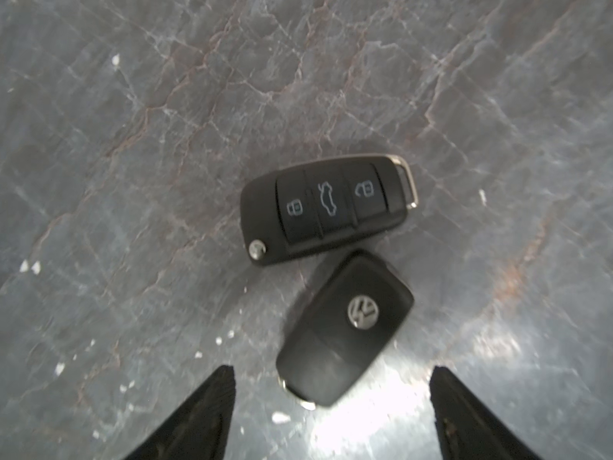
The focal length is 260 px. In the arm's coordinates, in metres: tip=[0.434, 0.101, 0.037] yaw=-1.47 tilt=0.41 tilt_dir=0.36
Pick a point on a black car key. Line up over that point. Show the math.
Black car key: pixel (353, 317)
Going straight down, the gripper lands at: (340, 361)
Gap right in the picture ≈ 0.006 m
Gap up in the picture ≈ 0.018 m
Picture right, in the arm's axes = (cos(yaw), sin(yaw)) = (cos(-1.47), sin(-1.47)) = (0.101, -0.995)
Picture up, in the arm's axes = (-sin(yaw), cos(yaw)) = (0.995, 0.101)
Move = gap right × picture right + gap up × picture up = 0.006 × (0.101, -0.995) + 0.018 × (0.995, 0.101) = (0.019, -0.004) m
New position = tip + move = (0.434, 0.101) + (0.019, -0.004) = (0.453, 0.097) m
Distance to move = √(0.019² + (-0.004)²) = 0.019 m
Lined up before the move (within 0.02 m)? 0.019 < 0.02, so yes
